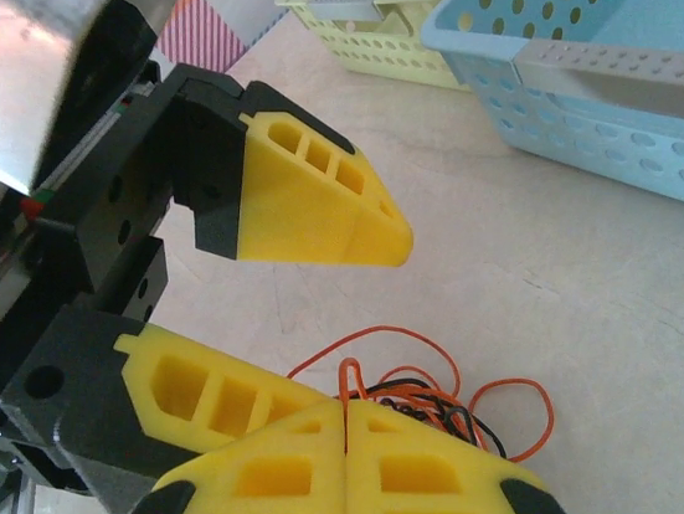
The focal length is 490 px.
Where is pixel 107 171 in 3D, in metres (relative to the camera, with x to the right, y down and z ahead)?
(-0.054, -0.020, 0.111)

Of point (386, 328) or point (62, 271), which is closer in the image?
point (62, 271)

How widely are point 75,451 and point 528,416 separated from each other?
15.9 cm

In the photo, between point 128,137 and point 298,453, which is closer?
point 298,453

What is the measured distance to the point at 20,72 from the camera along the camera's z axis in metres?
0.068

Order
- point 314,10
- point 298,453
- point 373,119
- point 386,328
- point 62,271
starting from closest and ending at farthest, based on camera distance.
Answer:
point 298,453 → point 62,271 → point 386,328 → point 314,10 → point 373,119

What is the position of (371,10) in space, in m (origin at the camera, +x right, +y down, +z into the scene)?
(0.017, -0.140, 0.272)

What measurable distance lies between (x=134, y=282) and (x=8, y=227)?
4.4 cm

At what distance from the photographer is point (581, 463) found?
168 mm

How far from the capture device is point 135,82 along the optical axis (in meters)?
0.131

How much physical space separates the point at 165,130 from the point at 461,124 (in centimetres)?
21.0

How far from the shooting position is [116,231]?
4.64 inches

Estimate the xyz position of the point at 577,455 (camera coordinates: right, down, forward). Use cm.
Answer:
(8.2, 6.8, 17.0)

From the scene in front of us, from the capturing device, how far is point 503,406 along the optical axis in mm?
193

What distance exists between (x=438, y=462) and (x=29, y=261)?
0.093m

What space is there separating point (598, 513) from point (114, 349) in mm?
156

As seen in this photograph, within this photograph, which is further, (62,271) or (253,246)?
(253,246)

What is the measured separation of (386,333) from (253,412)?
154mm

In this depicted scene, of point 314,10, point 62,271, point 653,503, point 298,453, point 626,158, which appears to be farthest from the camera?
point 314,10

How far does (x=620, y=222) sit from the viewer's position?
0.206 metres

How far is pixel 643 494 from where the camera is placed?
0.505 feet

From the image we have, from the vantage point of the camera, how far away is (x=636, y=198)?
207mm

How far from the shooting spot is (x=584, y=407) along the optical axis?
17.6 cm
